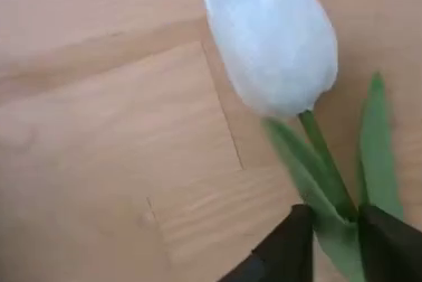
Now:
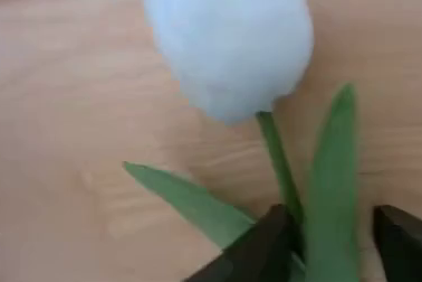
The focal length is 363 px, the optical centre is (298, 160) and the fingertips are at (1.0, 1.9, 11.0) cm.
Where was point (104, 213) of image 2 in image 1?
[165, 244]
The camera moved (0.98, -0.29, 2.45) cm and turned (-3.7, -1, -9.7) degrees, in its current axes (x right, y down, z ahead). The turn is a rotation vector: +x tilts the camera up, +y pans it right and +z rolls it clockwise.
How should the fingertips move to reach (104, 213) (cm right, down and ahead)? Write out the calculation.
Match in image 1: (165, 244)
Lens distortion: small
Without the rotation = (165, 244) rotated by (3.7, 1, 9.7) degrees = (163, 197)
Disparity in x = 163 - 104 = 59 px
Pixels from centre = 163 - 298 = -135 px
Depth = (focal length × move right - pixels from centre × move ahead) / disparity = (363 × 0.98 - (-135) × 2.45) / 59 = (355.74 - (-330.75)) / 59 = 686.49 / 59 = 11.6 cm
Right of the camera = (x - centre x) × depth / focal length = (104 - 298) × 11.6 / 363 = -6.2 cm
Down from the camera = (y - centre y) × depth / focal length = (213 - 160) × 11.6 / 363 = 1.7 cm
From the fingertips = (right, down, depth) - fingertips = (-6.2, 1.7, 11.6) - (1.0, 1.9, 11.0) = (-7.2, -0.2, 0.6) cm
Between the fingers? no
